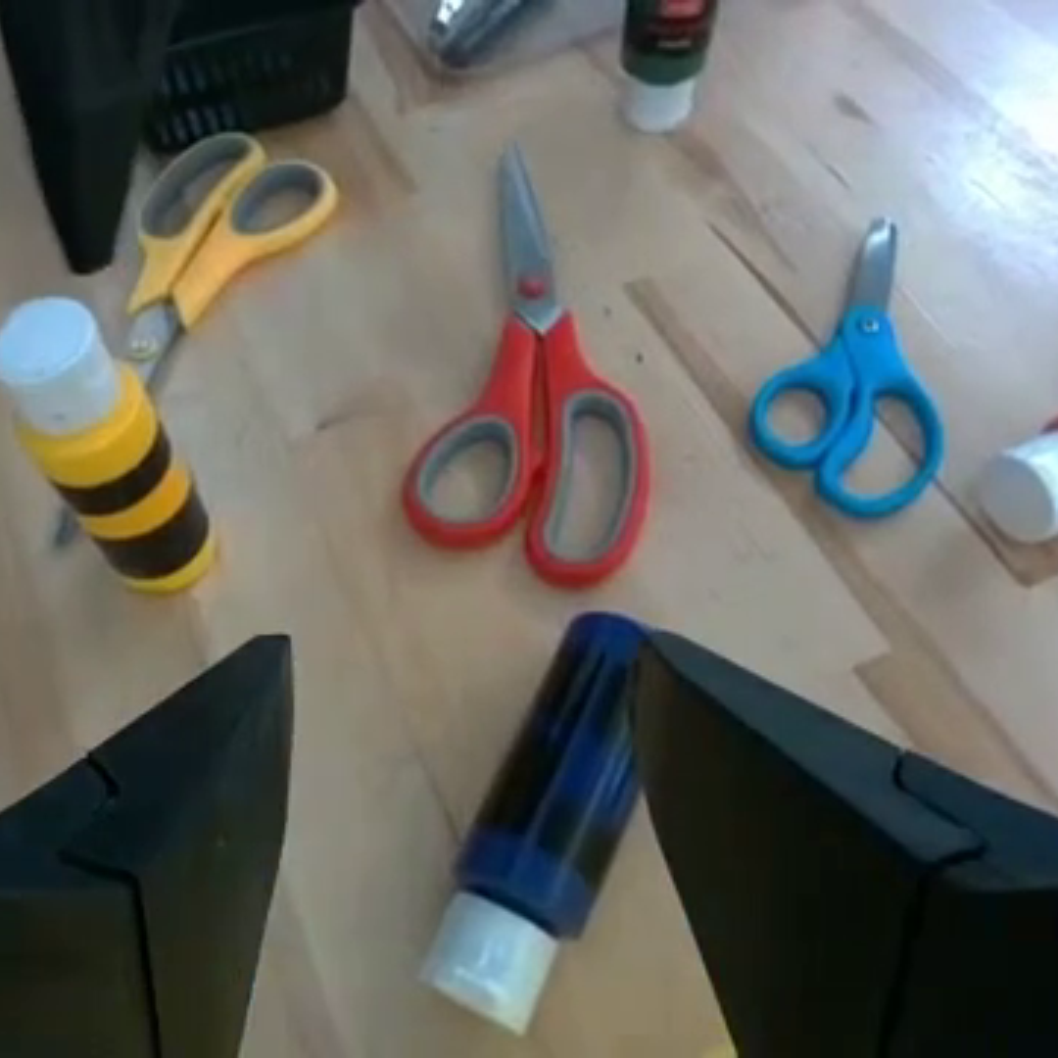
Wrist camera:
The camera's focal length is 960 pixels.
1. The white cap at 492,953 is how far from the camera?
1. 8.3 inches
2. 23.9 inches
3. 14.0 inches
1
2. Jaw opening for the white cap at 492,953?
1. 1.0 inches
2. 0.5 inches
1
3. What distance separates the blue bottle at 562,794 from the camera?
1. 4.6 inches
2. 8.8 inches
2
